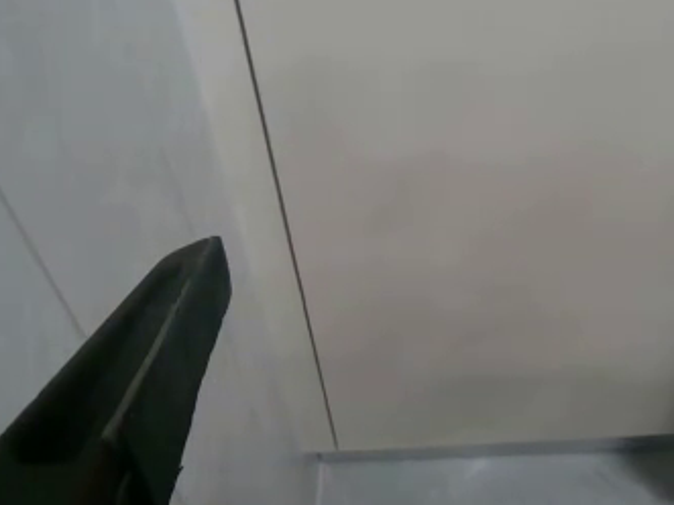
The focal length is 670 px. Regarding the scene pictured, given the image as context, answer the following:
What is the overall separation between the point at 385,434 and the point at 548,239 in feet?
0.900

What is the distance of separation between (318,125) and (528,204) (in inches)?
6.29

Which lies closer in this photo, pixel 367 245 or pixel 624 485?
pixel 367 245

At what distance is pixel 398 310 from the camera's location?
21.48 inches

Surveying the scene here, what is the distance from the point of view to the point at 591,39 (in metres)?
0.392

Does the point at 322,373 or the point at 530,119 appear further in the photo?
the point at 322,373

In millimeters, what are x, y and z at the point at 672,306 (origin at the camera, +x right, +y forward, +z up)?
(285, 530, -45)

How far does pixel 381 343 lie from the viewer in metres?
0.571

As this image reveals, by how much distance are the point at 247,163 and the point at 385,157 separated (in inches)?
3.68

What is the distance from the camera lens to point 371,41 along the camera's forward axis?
1.327 feet

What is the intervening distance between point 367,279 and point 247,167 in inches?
5.10

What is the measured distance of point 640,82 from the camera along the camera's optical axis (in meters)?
0.406

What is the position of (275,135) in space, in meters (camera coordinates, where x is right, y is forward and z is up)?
(-0.038, 0.449, 0.076)

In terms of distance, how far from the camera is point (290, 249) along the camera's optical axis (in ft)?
1.674

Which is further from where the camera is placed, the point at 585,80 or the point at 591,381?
the point at 591,381

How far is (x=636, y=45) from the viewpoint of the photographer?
0.392 meters

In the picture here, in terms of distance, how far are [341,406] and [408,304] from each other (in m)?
0.146

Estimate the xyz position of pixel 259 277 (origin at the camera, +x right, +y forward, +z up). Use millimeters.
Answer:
(-58, 528, -20)

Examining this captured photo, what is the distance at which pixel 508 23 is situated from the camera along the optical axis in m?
0.390

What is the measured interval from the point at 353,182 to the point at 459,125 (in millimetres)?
84

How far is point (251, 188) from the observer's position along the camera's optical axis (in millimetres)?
477
